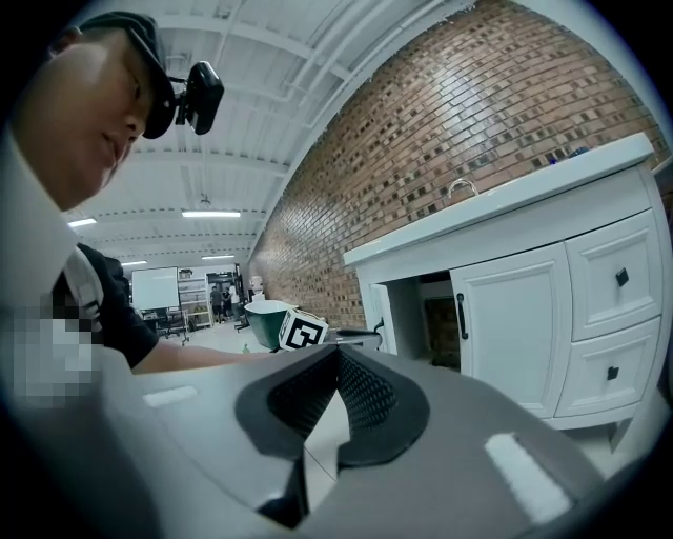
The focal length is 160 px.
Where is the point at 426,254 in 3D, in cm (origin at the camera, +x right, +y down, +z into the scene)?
(24.8, -3.8, 41.5)

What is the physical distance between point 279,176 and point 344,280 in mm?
2190

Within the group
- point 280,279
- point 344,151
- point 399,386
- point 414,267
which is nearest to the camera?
point 399,386

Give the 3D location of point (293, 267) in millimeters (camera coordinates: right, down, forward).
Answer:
(-654, 3, 2293)

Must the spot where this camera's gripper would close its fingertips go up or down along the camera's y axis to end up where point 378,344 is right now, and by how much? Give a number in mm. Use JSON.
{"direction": "down", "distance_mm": 105}

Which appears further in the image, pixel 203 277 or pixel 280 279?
pixel 203 277

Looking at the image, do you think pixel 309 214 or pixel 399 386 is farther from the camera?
pixel 309 214

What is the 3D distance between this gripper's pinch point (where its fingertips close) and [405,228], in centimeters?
39.8

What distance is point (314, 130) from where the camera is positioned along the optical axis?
4.970 feet

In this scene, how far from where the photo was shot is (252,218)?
11.445 ft

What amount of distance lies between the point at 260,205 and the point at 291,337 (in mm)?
3837

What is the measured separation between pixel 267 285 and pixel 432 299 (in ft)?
12.54

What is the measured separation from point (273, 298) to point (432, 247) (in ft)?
11.67

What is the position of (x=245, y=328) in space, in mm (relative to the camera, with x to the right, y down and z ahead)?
(-2266, 1498, 3429)

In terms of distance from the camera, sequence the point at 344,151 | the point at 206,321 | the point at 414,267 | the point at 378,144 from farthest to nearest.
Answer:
1. the point at 206,321
2. the point at 344,151
3. the point at 378,144
4. the point at 414,267

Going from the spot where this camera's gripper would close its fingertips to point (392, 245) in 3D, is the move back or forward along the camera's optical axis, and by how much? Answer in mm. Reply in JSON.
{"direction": "forward", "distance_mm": 346}

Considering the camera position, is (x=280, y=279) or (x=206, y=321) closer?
(x=280, y=279)

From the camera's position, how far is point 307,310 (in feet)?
6.71

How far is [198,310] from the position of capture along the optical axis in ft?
13.12

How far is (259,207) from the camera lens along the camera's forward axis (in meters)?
3.38

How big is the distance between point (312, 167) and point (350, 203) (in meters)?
0.89

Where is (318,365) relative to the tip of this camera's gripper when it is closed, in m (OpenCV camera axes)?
(-0.005, 0.006, -0.020)

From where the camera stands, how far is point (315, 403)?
0.08 m

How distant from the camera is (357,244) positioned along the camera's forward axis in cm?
126.1

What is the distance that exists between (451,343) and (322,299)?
4.242ft

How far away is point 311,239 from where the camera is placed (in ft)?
5.98

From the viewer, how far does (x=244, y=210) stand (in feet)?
10.82
